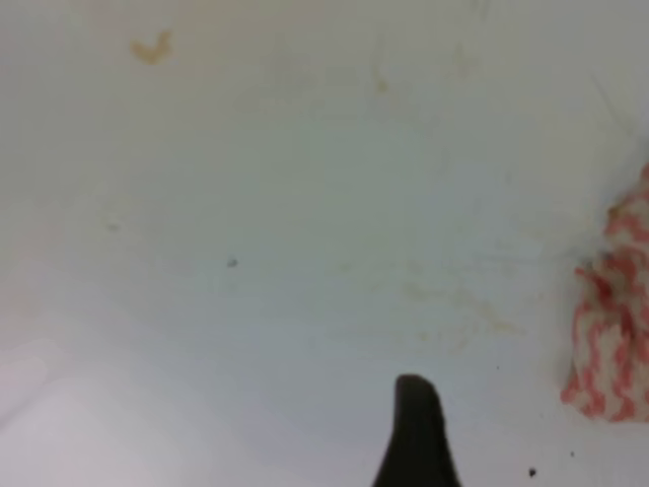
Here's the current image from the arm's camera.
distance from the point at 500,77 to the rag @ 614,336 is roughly 131 mm
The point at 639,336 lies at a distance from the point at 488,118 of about 122 mm.
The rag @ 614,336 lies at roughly 281 mm from the camera.
